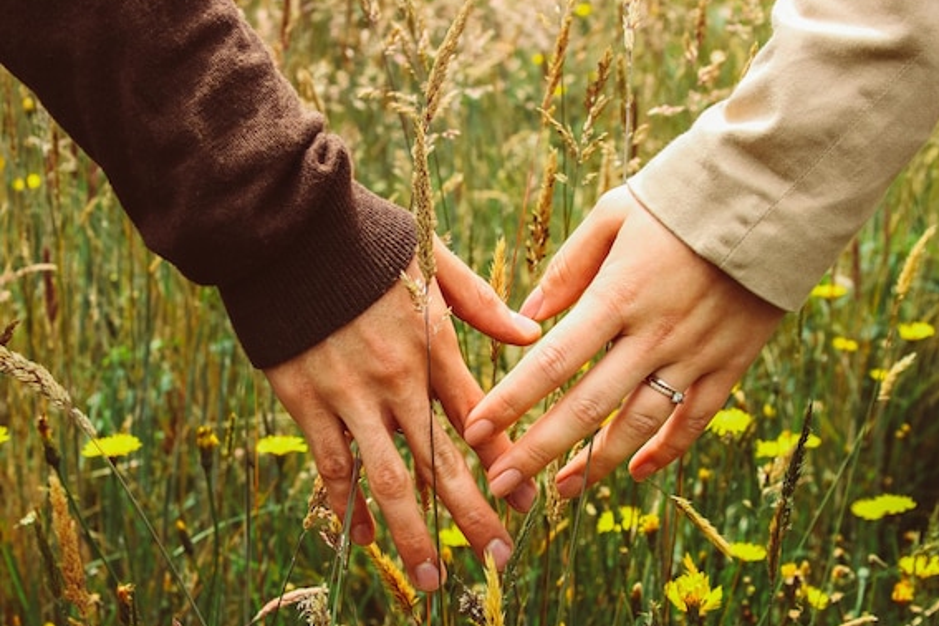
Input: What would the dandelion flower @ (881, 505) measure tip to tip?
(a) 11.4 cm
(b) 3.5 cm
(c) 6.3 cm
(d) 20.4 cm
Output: b
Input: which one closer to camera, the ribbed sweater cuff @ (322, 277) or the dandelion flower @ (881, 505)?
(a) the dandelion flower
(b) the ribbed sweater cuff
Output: b
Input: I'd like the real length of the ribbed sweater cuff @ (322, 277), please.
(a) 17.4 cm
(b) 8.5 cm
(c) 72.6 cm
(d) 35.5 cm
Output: b
